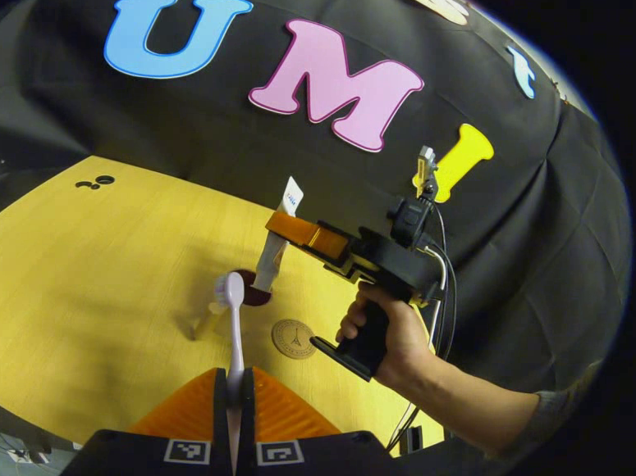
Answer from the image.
Prompt: How far is point (439, 147) from me, looking through this camera, in mm? No need to be exact.
Response: 647

Prompt: Can you tell if point (78, 274) is more than 100mm away from the camera? (yes/no)
Response: Yes.

Prompt: Which is nearer to us in this shot, point (290, 283) or point (300, 348)?
Response: point (300, 348)

Prompt: Can you tell how far point (172, 110) is from the camera, in mm? No need to be exact.
Response: 510

